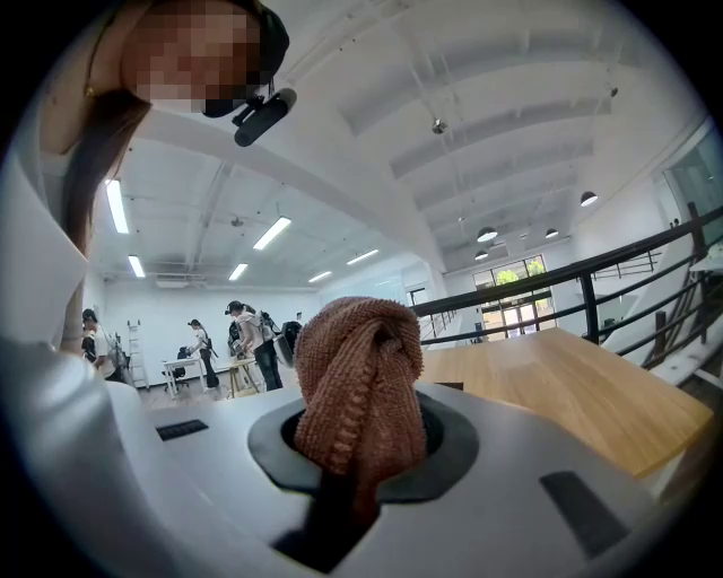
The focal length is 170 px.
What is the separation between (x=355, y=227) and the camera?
17.237 ft

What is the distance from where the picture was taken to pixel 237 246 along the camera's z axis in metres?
4.398

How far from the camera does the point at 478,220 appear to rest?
5.217 m

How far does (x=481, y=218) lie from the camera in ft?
16.696

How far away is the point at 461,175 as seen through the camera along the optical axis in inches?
133.26

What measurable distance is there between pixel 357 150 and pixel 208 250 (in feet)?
16.550

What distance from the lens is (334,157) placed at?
1.526 metres

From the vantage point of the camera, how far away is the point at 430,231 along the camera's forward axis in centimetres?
571.9

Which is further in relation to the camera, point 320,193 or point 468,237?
point 468,237

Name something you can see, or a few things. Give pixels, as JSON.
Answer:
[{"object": "bunched rust-brown cloth", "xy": [362, 383]}]

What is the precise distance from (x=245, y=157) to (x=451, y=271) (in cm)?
767.2

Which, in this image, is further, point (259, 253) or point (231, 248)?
point (259, 253)

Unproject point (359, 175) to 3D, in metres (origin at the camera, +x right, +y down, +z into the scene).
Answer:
(-0.074, -1.494, 1.946)

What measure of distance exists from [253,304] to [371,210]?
6538 millimetres

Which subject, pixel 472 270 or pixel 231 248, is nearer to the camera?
pixel 231 248

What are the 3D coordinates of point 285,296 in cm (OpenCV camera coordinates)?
(-359.8, 20.7, 723.7)

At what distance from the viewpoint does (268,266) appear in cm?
623.0

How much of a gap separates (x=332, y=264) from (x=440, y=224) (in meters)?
4.514
